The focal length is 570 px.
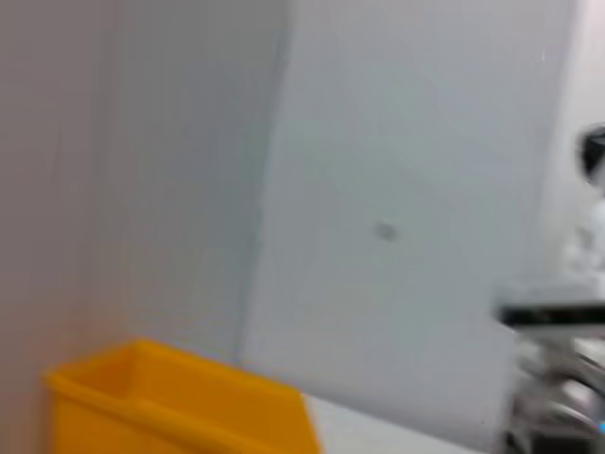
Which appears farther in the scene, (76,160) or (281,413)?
(281,413)

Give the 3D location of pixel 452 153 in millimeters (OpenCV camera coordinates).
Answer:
(224, -109, 830)

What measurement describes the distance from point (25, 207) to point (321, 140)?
509 mm

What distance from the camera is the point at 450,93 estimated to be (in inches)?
32.52

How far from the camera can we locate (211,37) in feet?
2.172

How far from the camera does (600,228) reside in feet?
6.225

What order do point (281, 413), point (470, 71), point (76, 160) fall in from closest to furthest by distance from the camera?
point (76, 160) < point (281, 413) < point (470, 71)

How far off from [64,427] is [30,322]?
0.095 metres

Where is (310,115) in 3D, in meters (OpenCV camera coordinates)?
(0.022, -0.173, 0.874)

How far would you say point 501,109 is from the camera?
81.2 cm

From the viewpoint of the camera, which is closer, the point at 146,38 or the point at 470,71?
the point at 146,38

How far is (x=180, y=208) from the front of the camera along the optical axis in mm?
661

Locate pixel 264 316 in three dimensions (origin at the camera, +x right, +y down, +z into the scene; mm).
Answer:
(-50, 138, 913)

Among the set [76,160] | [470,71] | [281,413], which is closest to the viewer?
[76,160]

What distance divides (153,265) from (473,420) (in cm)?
52.4

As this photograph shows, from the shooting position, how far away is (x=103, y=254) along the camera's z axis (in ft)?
1.781

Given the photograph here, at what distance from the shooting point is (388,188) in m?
0.853

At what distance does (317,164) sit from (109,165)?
0.406 metres

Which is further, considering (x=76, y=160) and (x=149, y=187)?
(x=149, y=187)

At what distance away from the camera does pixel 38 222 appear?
0.457m

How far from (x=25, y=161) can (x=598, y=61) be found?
2.370 m

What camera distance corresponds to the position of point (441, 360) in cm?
85.1

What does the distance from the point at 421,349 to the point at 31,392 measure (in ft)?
1.812
